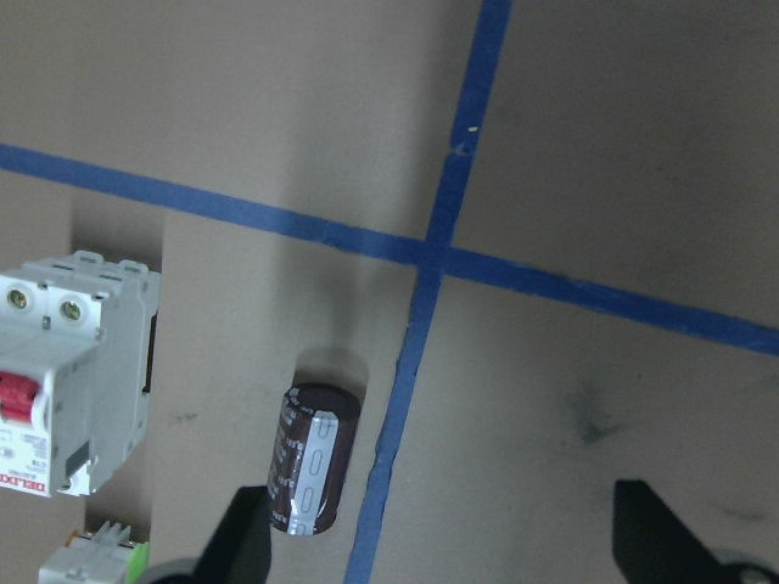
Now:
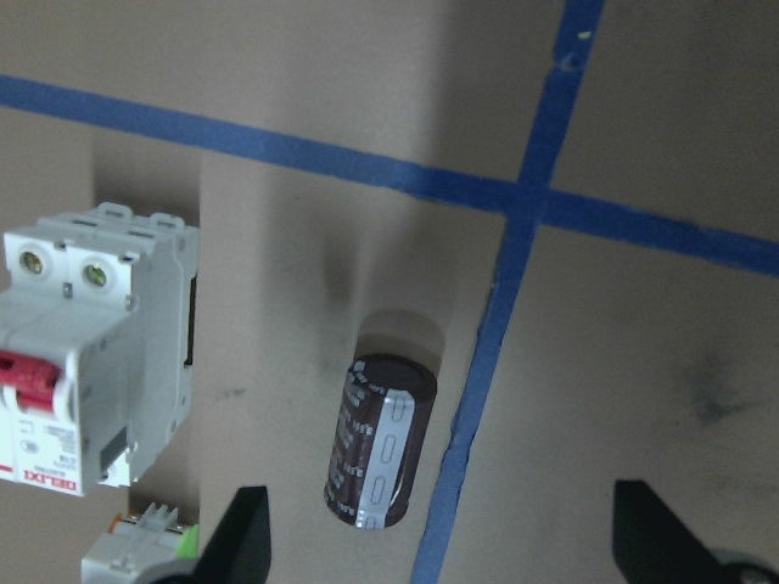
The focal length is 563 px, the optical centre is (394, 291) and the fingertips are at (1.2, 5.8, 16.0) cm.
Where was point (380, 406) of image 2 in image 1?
[309, 424]
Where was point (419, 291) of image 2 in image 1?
[347, 329]
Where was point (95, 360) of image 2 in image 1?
[67, 380]
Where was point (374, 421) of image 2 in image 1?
[303, 438]
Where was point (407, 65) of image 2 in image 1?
[334, 147]
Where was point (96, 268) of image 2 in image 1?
[72, 304]
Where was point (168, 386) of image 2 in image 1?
[127, 409]
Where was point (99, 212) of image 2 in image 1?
[74, 258]
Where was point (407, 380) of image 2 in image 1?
[334, 403]
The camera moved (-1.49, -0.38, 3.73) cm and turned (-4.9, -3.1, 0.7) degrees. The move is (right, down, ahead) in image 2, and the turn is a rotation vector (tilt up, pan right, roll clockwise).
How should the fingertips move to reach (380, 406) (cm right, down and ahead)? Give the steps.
Match in image 1: (309, 424)
Lens distortion: small
Corrected for the turn = (309, 424) rotated by (4.9, 3.1, -0.7) degrees = (342, 374)
Disparity in x = 342 - 380 = -38 px
Pixels from centre = 342 - 394 = -52 px
Depth = (focal length * move right - pixels from centre * move ahead) / disparity = (563 * (-1.49) - (-52) * 3.73) / (-38) = (-838.87 - (-193.96)) / (-38) = -644.91 / (-38) = 17.0 cm
Right of the camera = (x - centre x) * depth / focal length = (380 - 394) * 17.0 / 563 = -0.4 cm
Down from the camera = (y - centre y) * depth / focal length = (406 - 291) * 17.0 / 563 = 3.5 cm
Offset = (right, down, depth) - fingertips = (-0.4, 3.5, 17.0) - (1.2, 5.8, 16.0) = (-1.6, -2.3, 1.0) cm
Between the fingers? no
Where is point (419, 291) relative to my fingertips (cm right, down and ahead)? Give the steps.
Match in image 1: (347, 329)
Lens distortion: small
Corrected for the turn = (347, 329) rotated by (4.9, 3.1, -0.7) degrees = (378, 281)
Disparity in x = 378 - 419 = -41 px
Pixels from centre = 378 - 394 = -16 px
Depth = (focal length * move right - pixels from centre * move ahead) / disparity = (563 * (-1.49) - (-16) * 3.73) / (-41) = (-838.87 - (-59.68)) / (-41) = -779.19 / (-41) = 19.0 cm
Right of the camera = (x - centre x) * depth / focal length = (419 - 394) * 19.0 / 563 = 0.8 cm
Down from the camera = (y - centre y) * depth / focal length = (291 - 291) * 19.0 / 563 = 0.0 cm
Offset = (right, down, depth) - fingertips = (0.8, 0.0, 19.0) - (1.2, 5.8, 16.0) = (-0.4, -5.8, 3.0) cm
Between the fingers? no
